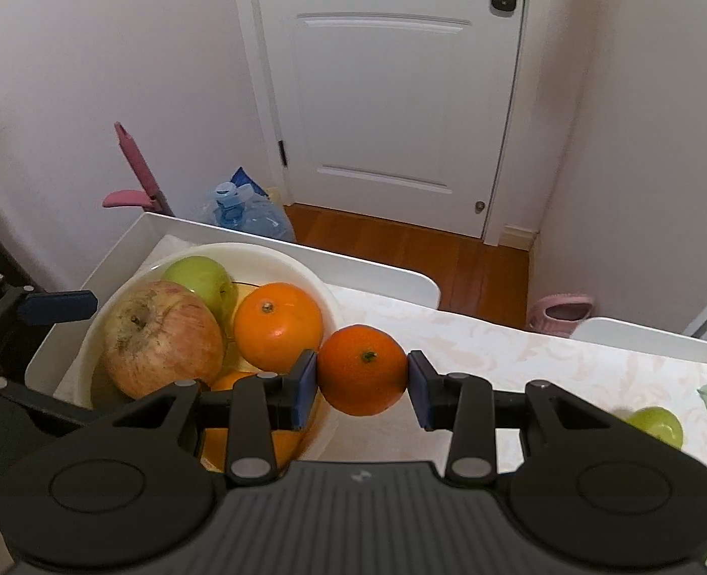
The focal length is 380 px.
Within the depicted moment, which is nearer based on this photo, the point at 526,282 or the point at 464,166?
the point at 464,166

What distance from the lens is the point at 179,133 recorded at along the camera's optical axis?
0.87 metres

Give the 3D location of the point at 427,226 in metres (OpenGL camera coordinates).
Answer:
(0.275, 0.227, -1.366)

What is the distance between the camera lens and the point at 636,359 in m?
0.22

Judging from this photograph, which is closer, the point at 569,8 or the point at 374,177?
the point at 569,8

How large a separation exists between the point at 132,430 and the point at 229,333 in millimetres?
194

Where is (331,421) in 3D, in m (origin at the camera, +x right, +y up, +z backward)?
(-0.012, -0.072, -0.194)

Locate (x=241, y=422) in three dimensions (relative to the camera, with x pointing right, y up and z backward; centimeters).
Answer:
(-2.4, -2.9, -7.5)

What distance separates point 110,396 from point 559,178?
1173mm

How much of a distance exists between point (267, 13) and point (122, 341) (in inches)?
43.69

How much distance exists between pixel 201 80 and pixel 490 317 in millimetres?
1125

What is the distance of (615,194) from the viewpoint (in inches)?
21.71

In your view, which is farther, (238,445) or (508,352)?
(508,352)

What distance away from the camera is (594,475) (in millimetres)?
49

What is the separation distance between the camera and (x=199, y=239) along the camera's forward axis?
0.30 metres

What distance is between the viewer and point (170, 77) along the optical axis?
76.4 cm

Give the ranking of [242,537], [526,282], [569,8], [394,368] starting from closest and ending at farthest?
[242,537] < [394,368] < [569,8] < [526,282]

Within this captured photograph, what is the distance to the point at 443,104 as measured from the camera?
0.97 m

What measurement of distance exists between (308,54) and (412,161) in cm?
48.0

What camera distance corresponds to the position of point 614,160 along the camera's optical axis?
1.829 ft

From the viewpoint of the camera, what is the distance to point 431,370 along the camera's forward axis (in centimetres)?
11.5

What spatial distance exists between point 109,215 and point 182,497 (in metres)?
0.89

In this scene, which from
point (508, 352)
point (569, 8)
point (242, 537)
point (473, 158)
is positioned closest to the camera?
point (242, 537)
